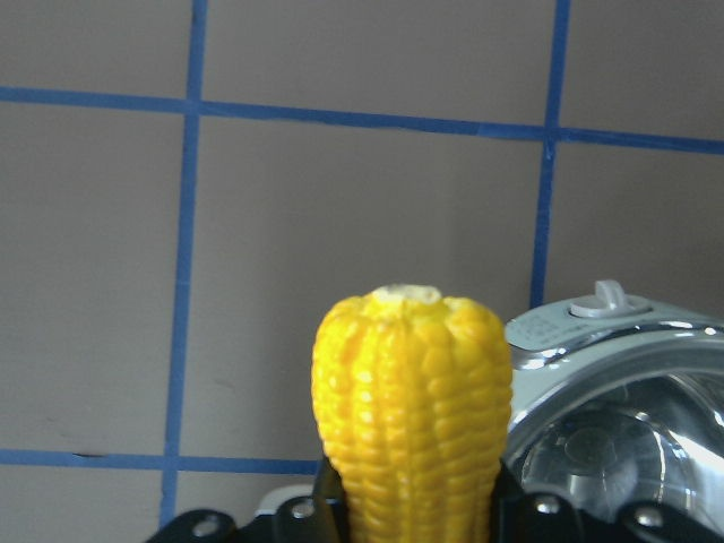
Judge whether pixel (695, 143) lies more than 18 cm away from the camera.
Yes.
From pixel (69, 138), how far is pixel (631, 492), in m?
0.427 m.
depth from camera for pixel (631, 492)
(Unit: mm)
330 mm.
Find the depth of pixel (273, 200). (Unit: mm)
349 mm.
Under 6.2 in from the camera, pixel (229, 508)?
No.
